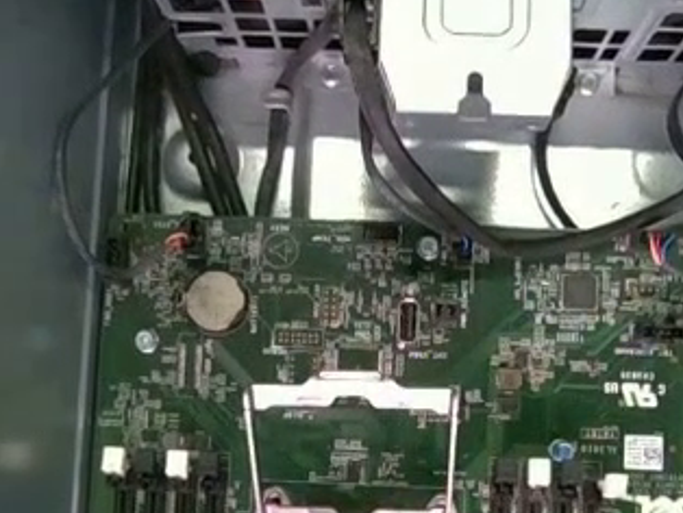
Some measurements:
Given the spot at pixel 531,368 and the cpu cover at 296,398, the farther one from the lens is the spot at pixel 531,368.
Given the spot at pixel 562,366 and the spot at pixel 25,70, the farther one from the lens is the spot at pixel 562,366.
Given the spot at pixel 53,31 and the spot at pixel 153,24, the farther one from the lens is the spot at pixel 153,24.
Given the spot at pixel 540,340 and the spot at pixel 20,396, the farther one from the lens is the spot at pixel 540,340.
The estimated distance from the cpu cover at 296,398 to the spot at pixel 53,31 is 13 centimeters.
